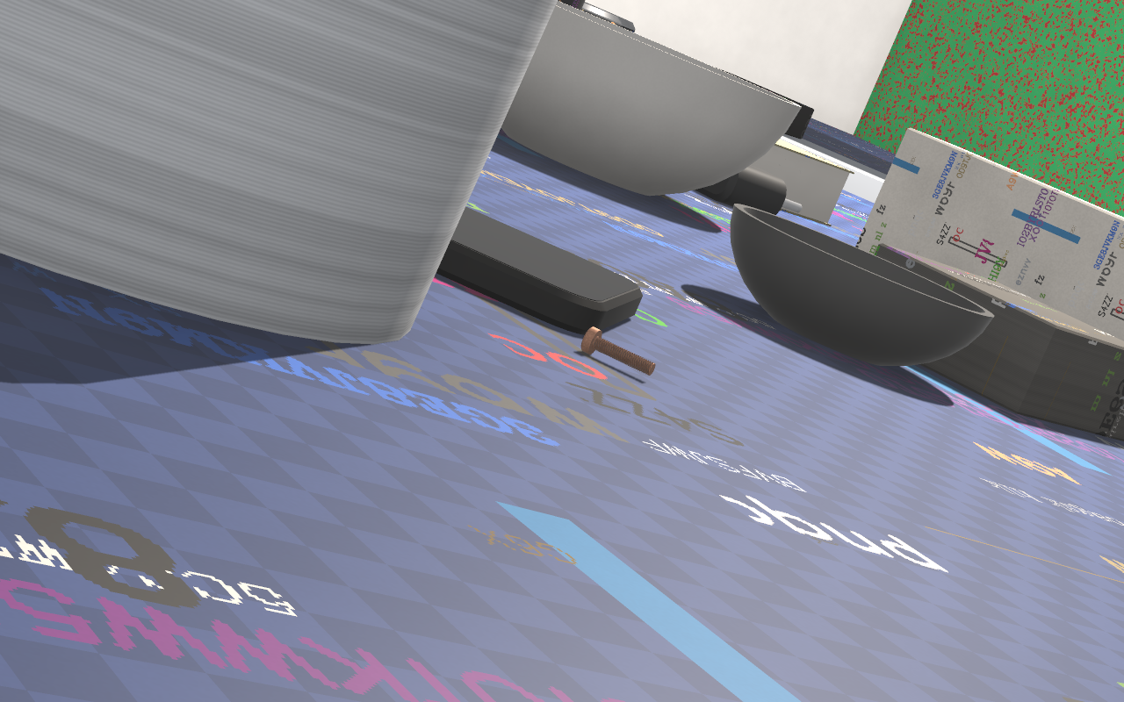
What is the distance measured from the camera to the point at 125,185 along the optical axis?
37.6 centimetres

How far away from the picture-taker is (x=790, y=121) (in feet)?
3.263

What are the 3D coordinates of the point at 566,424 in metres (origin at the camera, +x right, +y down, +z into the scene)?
(0.001, 0.013, 0.430)

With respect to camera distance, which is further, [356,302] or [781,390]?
[781,390]

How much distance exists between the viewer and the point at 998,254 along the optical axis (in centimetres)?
90.3

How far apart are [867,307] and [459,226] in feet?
0.571

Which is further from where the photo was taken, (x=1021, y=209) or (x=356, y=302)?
(x=1021, y=209)

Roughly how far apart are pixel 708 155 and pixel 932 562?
0.533 metres

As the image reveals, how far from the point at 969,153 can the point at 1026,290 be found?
5.6 centimetres

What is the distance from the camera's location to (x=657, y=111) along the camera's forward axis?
3.095 ft

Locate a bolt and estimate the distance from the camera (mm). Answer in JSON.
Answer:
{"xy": [614, 352], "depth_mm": 516}

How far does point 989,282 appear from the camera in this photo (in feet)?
2.744

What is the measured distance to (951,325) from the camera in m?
0.711

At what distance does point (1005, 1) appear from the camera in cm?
383.8

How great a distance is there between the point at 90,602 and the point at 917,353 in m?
0.507

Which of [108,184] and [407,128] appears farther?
[407,128]

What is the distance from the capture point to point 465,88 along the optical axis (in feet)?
1.356

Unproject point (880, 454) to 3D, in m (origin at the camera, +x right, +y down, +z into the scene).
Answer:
(0.072, 0.023, 0.554)
